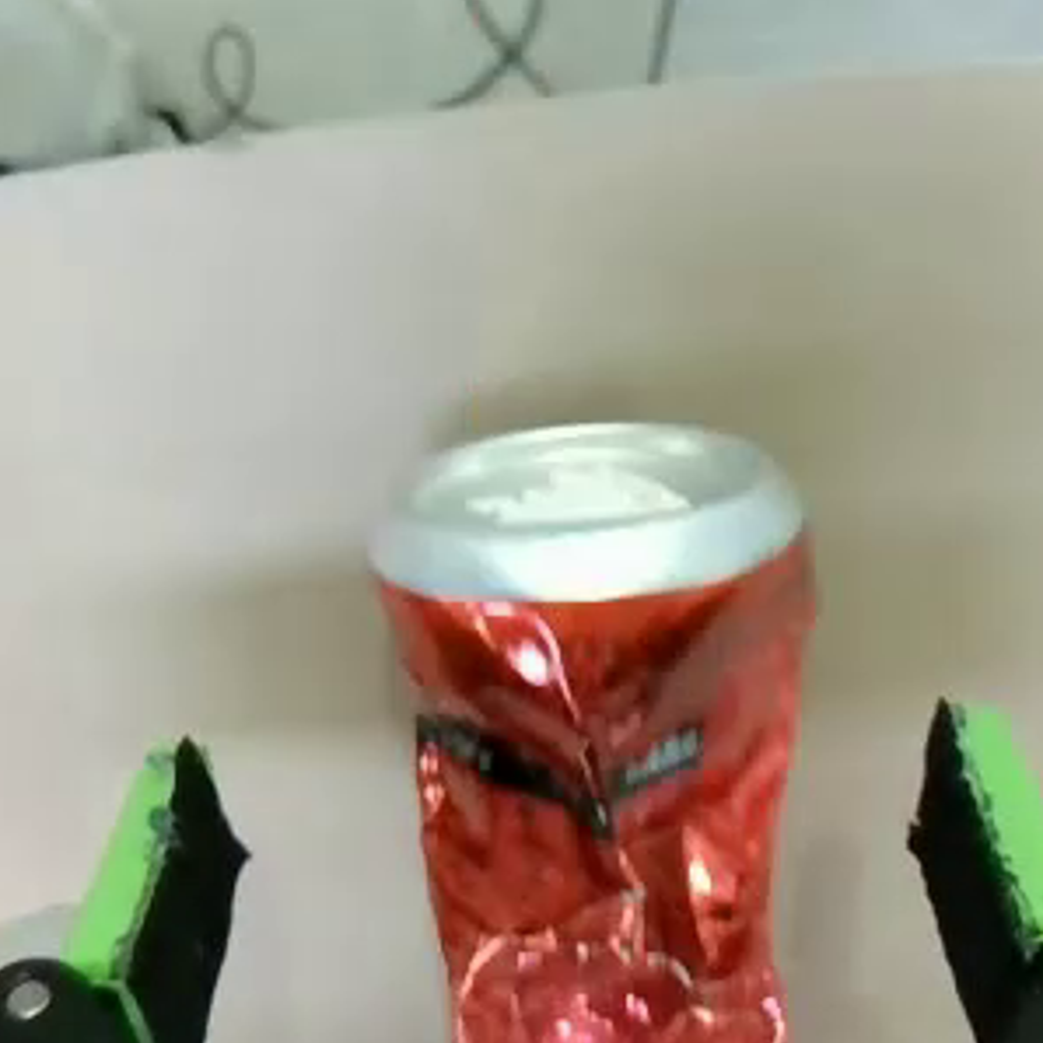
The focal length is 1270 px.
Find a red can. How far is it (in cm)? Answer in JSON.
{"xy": [593, 589], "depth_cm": 12.3}
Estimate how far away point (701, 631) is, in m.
0.128
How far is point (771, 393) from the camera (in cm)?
16.6
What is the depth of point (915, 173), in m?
0.160
